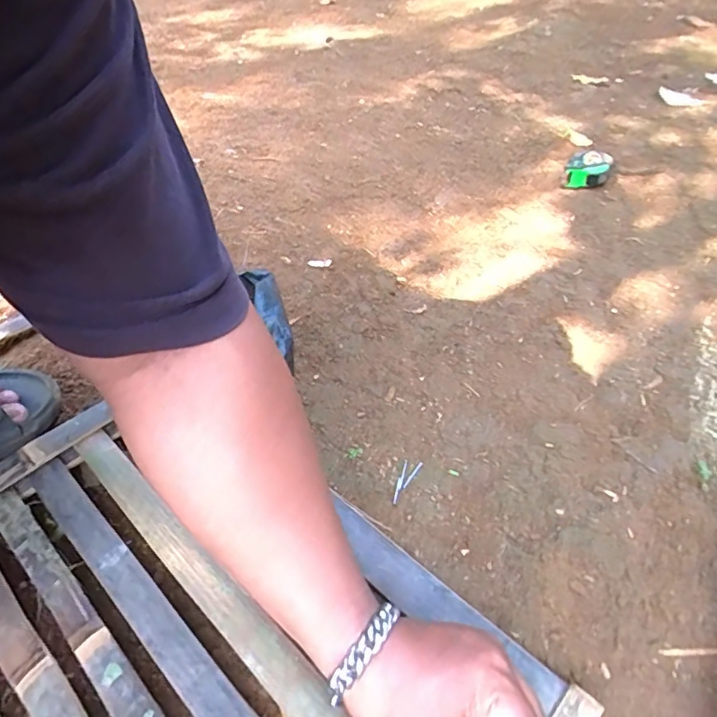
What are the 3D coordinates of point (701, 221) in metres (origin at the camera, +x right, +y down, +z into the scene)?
(0.502, -0.200, 0.747)

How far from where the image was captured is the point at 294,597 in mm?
279

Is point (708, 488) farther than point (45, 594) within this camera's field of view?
Yes

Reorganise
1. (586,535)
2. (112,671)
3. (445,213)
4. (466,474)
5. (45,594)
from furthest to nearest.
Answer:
(445,213) → (466,474) → (586,535) → (45,594) → (112,671)

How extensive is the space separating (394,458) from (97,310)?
31.4 centimetres

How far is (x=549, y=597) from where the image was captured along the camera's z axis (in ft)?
1.265

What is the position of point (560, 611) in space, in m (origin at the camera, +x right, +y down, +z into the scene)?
(0.150, 0.188, 0.379)

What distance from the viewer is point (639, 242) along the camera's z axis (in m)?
0.708

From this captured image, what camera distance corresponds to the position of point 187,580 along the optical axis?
0.383m

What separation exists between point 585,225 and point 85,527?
2.407 ft

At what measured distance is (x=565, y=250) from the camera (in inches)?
27.82

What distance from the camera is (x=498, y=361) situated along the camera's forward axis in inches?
22.18

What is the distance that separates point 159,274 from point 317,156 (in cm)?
83.5

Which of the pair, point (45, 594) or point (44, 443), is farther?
point (44, 443)

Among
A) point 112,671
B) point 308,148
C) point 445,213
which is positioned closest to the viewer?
point 112,671

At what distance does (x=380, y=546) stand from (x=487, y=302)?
0.347 metres

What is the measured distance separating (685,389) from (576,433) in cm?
13.5

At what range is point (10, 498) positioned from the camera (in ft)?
1.413

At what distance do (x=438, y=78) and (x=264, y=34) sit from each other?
71.5 centimetres

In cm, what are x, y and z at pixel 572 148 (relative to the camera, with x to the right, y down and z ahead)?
(39.4, -38.8, 94.0)

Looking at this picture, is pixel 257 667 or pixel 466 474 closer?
pixel 257 667

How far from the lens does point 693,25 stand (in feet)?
4.218

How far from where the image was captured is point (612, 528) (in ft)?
1.395
